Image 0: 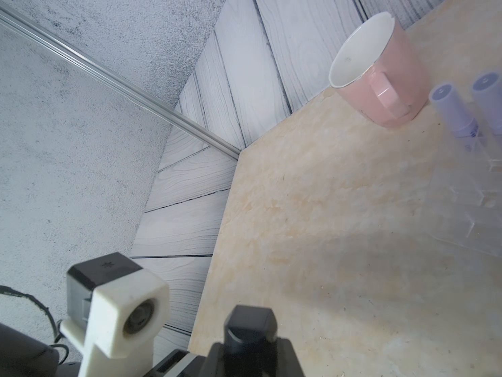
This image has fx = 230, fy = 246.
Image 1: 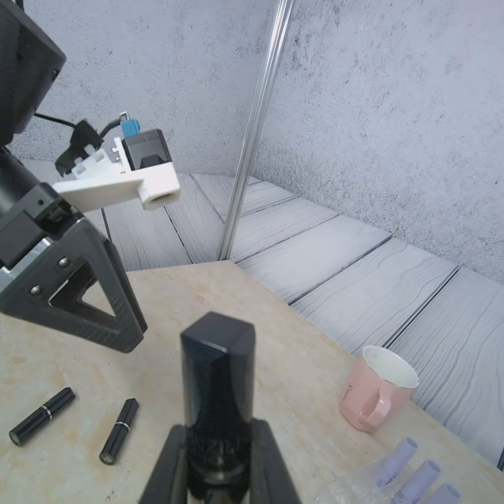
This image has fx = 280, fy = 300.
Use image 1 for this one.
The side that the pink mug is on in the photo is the right.
